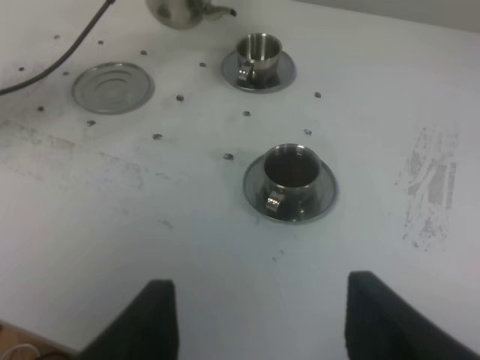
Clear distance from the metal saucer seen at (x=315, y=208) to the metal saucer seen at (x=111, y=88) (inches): 7
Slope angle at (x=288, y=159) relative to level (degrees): 13
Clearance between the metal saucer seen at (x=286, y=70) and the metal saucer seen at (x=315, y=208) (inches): 5
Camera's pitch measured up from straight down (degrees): 41
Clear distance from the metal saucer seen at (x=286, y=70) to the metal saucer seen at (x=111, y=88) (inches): 3
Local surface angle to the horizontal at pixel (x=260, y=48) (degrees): 51
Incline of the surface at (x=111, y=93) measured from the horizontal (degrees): 0
